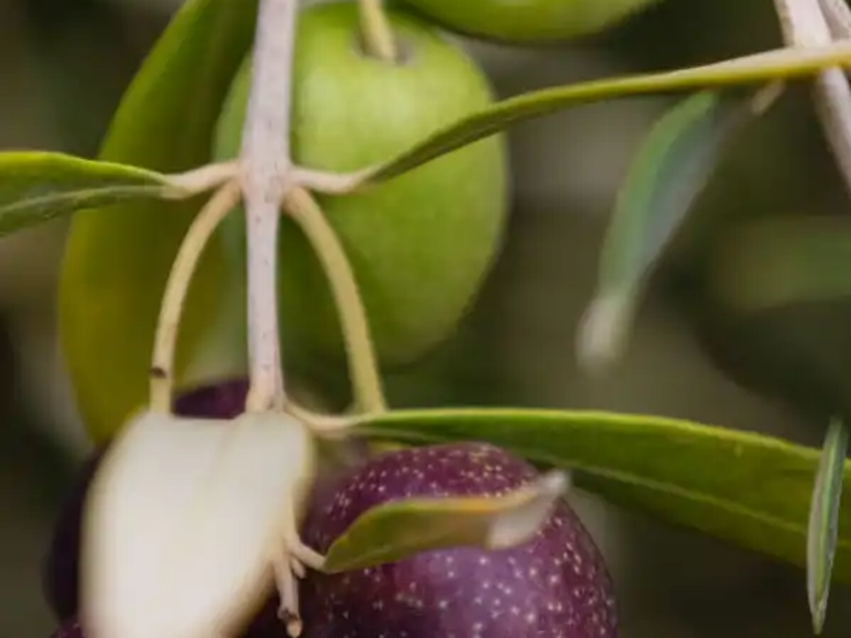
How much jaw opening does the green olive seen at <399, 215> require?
17 mm.
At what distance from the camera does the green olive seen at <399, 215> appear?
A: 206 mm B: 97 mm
A
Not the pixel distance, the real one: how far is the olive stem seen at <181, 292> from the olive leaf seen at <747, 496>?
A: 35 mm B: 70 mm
A
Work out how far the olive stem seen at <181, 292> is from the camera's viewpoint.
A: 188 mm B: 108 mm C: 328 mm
A
